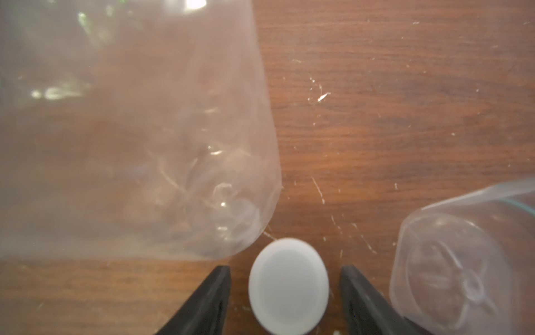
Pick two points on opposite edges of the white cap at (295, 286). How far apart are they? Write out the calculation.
True span: about 4.1 cm
Edges: (248, 286), (328, 286)
Apparent span = 328 - 248 = 80 px
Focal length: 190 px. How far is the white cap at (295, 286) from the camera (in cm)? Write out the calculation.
Distance = focal length * true span / apparent span = 190 * 4.1 / 80 = 9.7 cm
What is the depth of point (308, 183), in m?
0.12
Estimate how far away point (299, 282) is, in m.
0.10
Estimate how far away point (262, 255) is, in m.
0.10
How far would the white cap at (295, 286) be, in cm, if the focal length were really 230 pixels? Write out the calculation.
Distance = focal length * true span / apparent span = 230 * 4.1 / 80 = 11.8 cm
